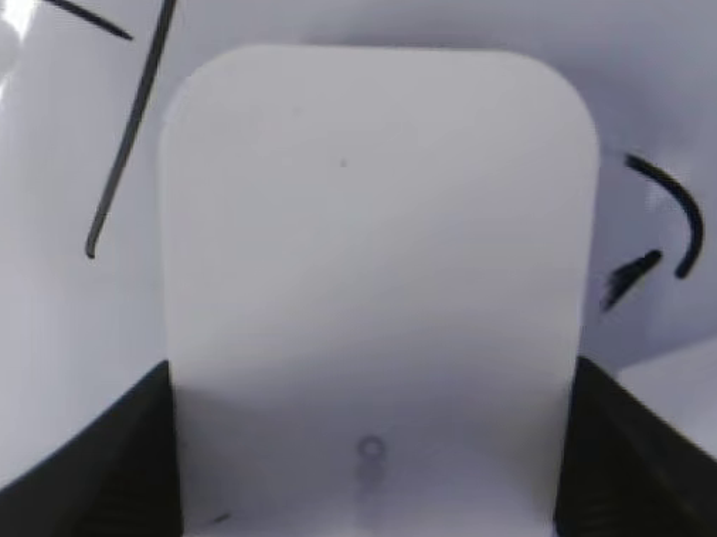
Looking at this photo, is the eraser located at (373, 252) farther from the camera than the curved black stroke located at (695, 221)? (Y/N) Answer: N
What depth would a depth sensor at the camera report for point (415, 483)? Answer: 11.1 cm
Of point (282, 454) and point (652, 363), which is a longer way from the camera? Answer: Point (652, 363)
